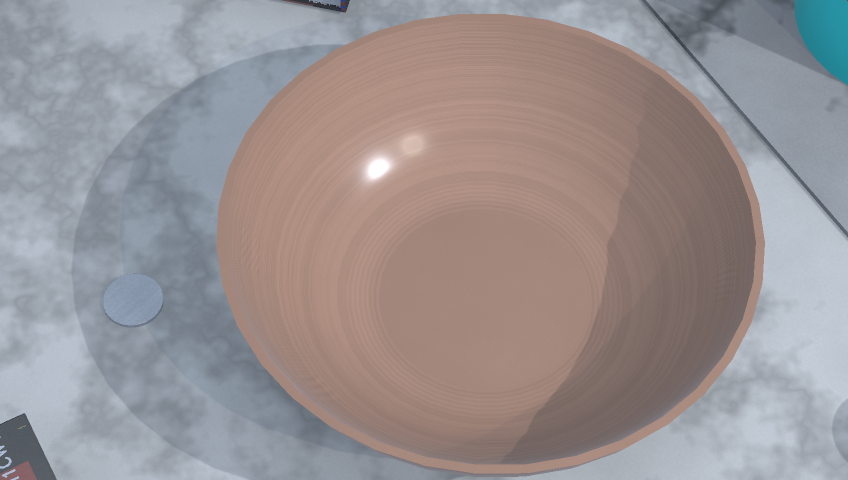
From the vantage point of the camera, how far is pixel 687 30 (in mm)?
685

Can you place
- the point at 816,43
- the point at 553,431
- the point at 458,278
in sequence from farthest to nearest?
the point at 816,43 → the point at 458,278 → the point at 553,431

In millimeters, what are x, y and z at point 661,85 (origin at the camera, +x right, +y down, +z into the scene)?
(84, -55, 611)

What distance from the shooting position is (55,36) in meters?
0.68

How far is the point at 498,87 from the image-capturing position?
2.086 feet

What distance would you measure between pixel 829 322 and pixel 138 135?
0.27 metres

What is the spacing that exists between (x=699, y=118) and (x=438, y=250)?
0.343 feet

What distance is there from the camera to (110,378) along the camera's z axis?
1.964ft

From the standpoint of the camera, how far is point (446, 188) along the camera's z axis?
2.093 ft

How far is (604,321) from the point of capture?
609 millimetres

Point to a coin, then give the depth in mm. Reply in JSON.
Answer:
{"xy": [133, 300], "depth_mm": 613}

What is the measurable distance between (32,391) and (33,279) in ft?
0.15

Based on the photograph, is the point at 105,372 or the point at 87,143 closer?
the point at 105,372

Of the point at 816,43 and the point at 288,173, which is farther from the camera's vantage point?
the point at 816,43

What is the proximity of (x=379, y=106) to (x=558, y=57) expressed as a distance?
6.8 centimetres

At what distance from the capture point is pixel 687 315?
592 millimetres

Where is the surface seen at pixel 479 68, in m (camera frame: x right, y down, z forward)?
(0.020, -0.063, 0.633)

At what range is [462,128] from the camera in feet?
2.10
